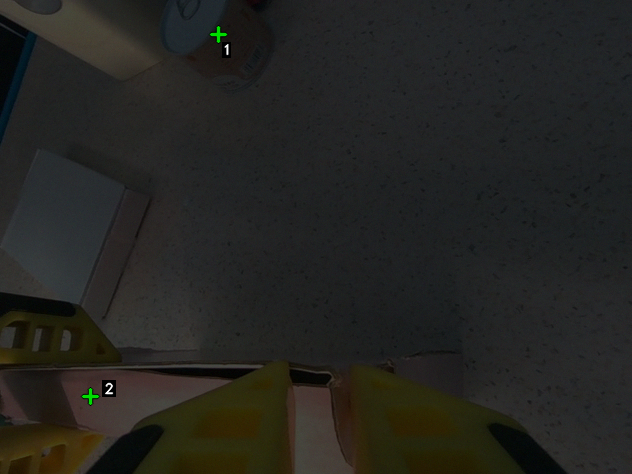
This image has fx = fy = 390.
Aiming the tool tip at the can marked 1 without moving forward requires 3.1 inches to the left and 3.3 inches up.
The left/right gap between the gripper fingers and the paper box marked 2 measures 3.6 inches to the left.
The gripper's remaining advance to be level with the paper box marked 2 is 1.6 inches.
